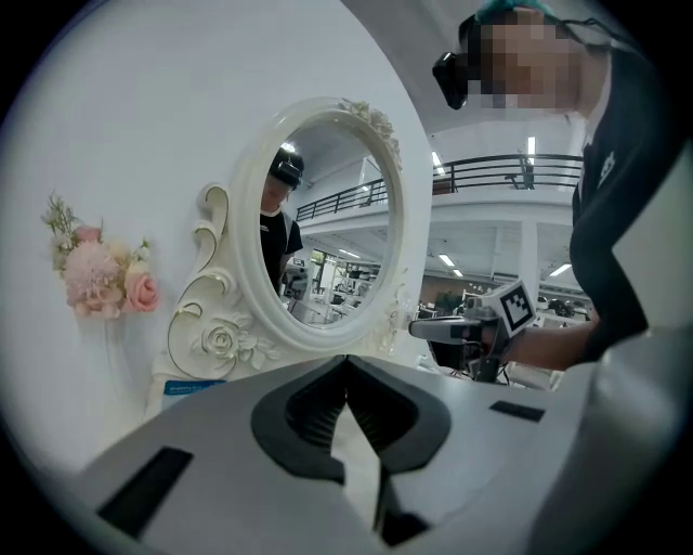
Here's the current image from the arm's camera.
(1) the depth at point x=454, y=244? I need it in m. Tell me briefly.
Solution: Point x=454, y=244 sits 3.741m from the camera.
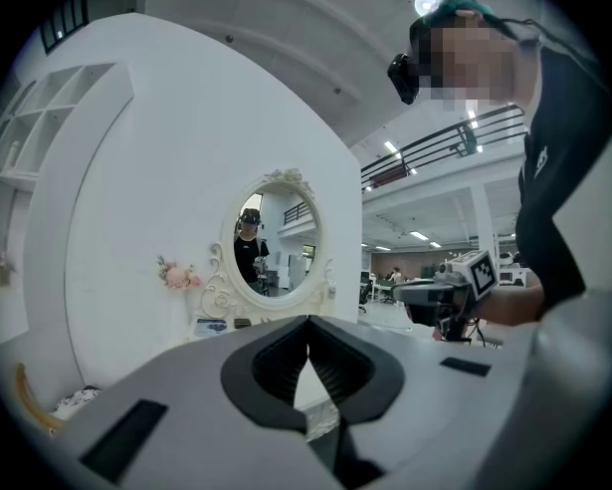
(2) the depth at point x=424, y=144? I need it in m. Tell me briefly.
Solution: Point x=424, y=144 sits 2.543m from the camera.
